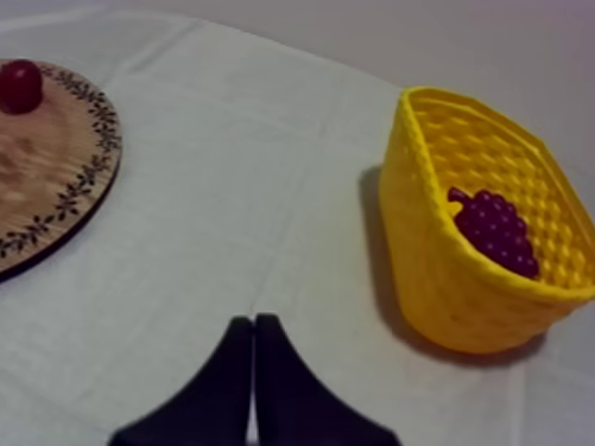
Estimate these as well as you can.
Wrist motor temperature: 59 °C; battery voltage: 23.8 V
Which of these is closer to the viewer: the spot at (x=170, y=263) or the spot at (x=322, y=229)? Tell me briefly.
The closer one is the spot at (x=170, y=263).
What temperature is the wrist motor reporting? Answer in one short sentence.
The wrist motor is at 59 °C.
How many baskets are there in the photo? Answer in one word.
One
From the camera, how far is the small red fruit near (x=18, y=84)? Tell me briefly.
35.3cm from the camera.
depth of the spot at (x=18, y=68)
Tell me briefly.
That's 35.4cm.
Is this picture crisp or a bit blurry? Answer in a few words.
A bit blurry
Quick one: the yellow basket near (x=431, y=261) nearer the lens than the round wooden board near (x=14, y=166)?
Yes
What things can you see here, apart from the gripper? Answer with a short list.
Basket, purple grapes, round board, red fruit, white cloth
